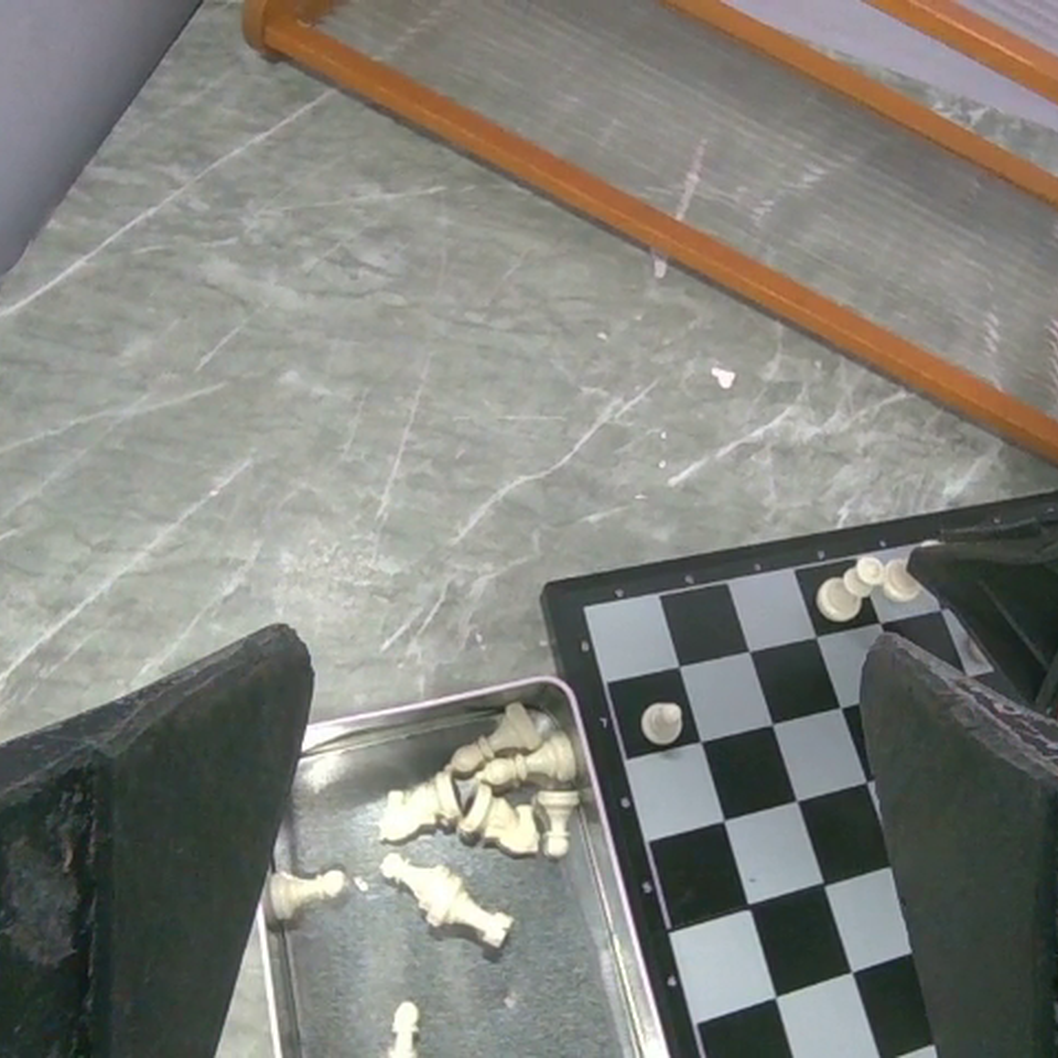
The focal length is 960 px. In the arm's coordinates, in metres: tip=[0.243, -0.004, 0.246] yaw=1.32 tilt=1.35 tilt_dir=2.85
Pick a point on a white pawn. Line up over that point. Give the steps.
White pawn: pixel (433, 882)
Going straight down, the gripper lands at: (471, 848)
Error right in the image: about -0.013 m
Error up in the image: about -0.014 m
Image right, in the arm's axes = (cos(yaw), sin(yaw)) = (cos(1.32), sin(1.32)) = (0.248, 0.969)
Image up, in the arm's axes = (-sin(yaw), cos(yaw)) = (-0.969, 0.248)
Move = error right * image right + error up * image up = -0.013 * (0.248, 0.969) + (-0.014) * (-0.969, 0.248) = (0.010, -0.016) m
Target = tip + move = (0.243, -0.004) + (0.010, -0.016) = (0.253, -0.020) m
Distance to move = sqrt(0.010^2 + (-0.016)^2) = 0.019 m
Already lined up (within 0.02 m)? 0.019 < 0.02, so yes
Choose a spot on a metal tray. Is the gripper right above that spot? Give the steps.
Metal tray: pixel (543, 997)
Going straight down, the gripper lands at: (471, 848)
Error right in the image: about 0.030 m
Error up in the image: about -0.050 m
Image right, in the arm's axes = (cos(yaw), sin(yaw)) = (cos(1.32), sin(1.32)) = (0.248, 0.969)
Image up, in the arm's axes = (-sin(yaw), cos(yaw)) = (-0.969, 0.248)
Move = error right * image right + error up * image up = 0.030 * (0.248, 0.969) + (-0.050) * (-0.969, 0.248) = (0.056, 0.017) m
Target = tip + move = (0.243, -0.004) + (0.056, 0.017) = (0.299, 0.013) m
Distance to move = sqrt(0.056^2 + 0.017^2) = 0.059 m
Lined up (within 0.02 m)? 0.059 >= 0.02, so no
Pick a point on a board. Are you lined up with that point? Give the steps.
Board: pixel (743, 803)
Going straight down, the gripper lands at: (471, 848)
Error right in the image: about 0.104 m
Error up in the image: about 0.020 m
Image right, in the arm's axes = (cos(yaw), sin(yaw)) = (cos(1.32), sin(1.32)) = (0.248, 0.969)
Image up, in the arm's axes = (-sin(yaw), cos(yaw)) = (-0.969, 0.248)
Move = error right * image right + error up * image up = 0.104 * (0.248, 0.969) + 0.020 * (-0.969, 0.248) = (0.006, 0.106) m
Target = tip + move = (0.243, -0.004) + (0.006, 0.106) = (0.249, 0.102) m
Distance to move = sqrt(0.006^2 + 0.106^2) = 0.106 m
Lined up (within 0.02 m)? 0.106 >= 0.02, so no
